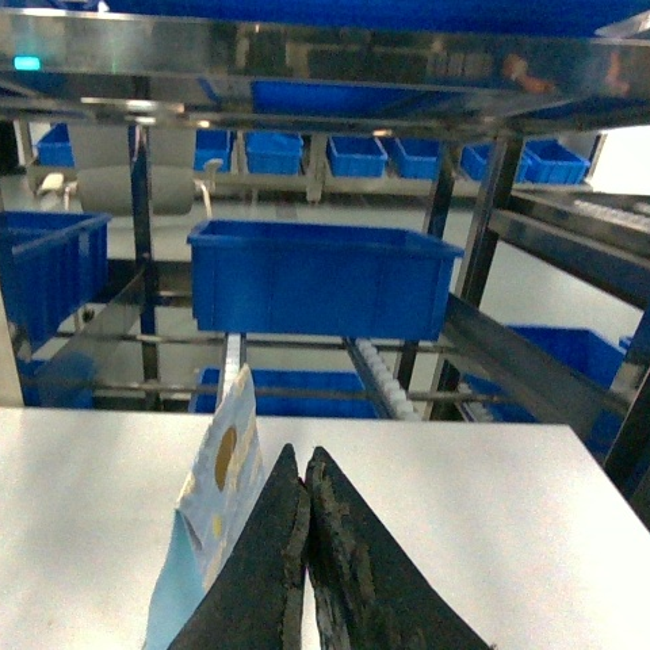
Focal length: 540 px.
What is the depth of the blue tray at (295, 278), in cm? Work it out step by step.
True size ~ 44.3 cm
Endpoints: (192, 274), (447, 285)
Size in pixels = sqrt((447 - 192)**2 + (285 - 274)**2) = 255 px
Depth = focal length * true size / size in pixels = 540 * 44.3 / 255 = 93.8 cm
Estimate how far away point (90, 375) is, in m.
0.82
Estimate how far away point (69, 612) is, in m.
0.36
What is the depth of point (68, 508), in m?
0.44
